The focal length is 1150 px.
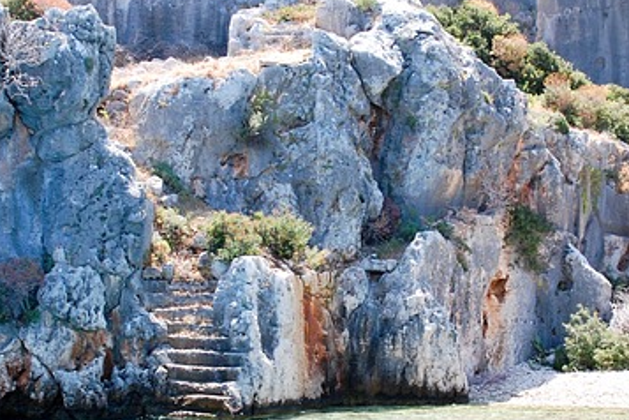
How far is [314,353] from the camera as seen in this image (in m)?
22.3

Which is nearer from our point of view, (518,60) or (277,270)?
(277,270)

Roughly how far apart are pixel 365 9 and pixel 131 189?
962cm

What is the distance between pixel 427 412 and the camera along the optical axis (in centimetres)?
2165

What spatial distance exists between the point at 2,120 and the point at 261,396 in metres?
7.16

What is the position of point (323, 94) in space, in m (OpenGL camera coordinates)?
(0.20, 2.56, -25.44)

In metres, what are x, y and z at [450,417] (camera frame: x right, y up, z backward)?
(2.47, -3.78, -20.91)

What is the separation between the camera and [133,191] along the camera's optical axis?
22.0 meters

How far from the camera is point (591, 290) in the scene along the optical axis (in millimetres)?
28221

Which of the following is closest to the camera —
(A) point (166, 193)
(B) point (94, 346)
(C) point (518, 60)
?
(B) point (94, 346)

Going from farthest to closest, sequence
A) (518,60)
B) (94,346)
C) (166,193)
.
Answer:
(518,60) → (166,193) → (94,346)

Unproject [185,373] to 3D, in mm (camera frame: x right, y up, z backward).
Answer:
(-2291, -2903, -20470)

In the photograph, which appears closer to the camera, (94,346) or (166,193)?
(94,346)

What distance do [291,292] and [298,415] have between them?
2379mm

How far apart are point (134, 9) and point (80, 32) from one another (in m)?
11.8

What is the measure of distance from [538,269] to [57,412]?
12.7 m

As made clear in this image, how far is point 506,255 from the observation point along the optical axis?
2698cm

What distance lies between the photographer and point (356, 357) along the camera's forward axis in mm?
23002

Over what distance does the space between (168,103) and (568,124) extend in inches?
473

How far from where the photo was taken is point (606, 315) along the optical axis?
1114 inches

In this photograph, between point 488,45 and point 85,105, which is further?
point 488,45

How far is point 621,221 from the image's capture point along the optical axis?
1254 inches

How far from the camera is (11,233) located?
2134 cm
